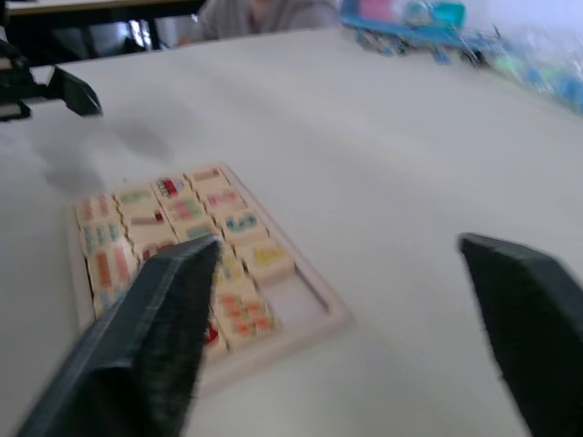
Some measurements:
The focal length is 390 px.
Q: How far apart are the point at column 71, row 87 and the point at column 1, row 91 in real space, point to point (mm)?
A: 56 mm.
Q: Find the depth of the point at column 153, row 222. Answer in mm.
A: 281 mm.
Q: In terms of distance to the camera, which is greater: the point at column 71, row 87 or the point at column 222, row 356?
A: The point at column 71, row 87.
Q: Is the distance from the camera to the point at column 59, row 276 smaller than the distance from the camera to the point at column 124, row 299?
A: No.
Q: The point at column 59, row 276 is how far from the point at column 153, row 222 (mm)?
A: 69 mm.
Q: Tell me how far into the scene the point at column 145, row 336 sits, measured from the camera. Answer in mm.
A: 60 mm.
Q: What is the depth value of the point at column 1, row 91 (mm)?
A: 322 mm.
